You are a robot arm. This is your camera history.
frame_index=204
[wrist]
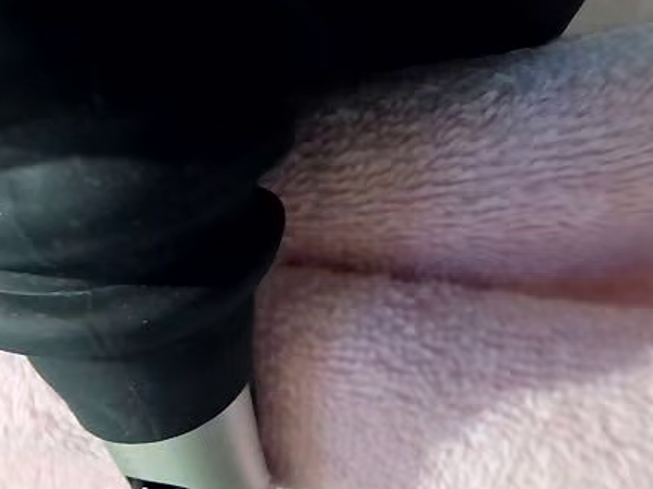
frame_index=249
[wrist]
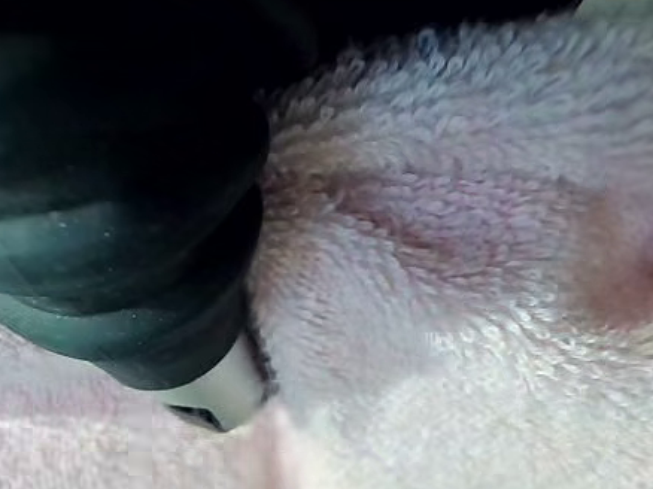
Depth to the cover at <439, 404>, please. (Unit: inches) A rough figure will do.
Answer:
Relative to the camera, the cover at <439, 404> sits at a depth of 3 inches.
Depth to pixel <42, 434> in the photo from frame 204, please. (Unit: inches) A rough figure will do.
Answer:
The camera sees pixel <42, 434> in the photo from frame 204 at a depth of 3 inches.
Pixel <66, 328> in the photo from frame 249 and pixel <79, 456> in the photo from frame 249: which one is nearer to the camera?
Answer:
Depth-wise, of pixel <66, 328> in the photo from frame 249 and pixel <79, 456> in the photo from frame 249, the nearer is pixel <66, 328> in the photo from frame 249.
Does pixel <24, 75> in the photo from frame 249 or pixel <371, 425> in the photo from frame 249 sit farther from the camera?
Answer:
Out of pixel <24, 75> in the photo from frame 249 and pixel <371, 425> in the photo from frame 249, the one further from the camera is pixel <371, 425> in the photo from frame 249.
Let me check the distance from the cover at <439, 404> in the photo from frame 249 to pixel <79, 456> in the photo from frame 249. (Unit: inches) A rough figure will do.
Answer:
A string stretched from the cover at <439, 404> in the photo from frame 249 to pixel <79, 456> in the photo from frame 249 would measure 3 inches.
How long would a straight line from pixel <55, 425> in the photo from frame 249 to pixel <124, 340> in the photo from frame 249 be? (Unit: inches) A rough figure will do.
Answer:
From pixel <55, 425> in the photo from frame 249 to pixel <124, 340> in the photo from frame 249 it is 2 inches.
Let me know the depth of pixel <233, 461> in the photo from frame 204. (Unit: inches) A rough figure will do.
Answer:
From the lens, pixel <233, 461> in the photo from frame 204 is about 3 inches away.
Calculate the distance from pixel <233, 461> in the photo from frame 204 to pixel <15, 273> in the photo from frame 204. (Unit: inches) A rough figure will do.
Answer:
The distance from pixel <233, 461> in the photo from frame 204 to pixel <15, 273> in the photo from frame 204 is 2 inches.
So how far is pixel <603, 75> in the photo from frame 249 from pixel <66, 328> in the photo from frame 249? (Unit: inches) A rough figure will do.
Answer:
A straight line from pixel <603, 75> in the photo from frame 249 to pixel <66, 328> in the photo from frame 249 would be 3 inches long.
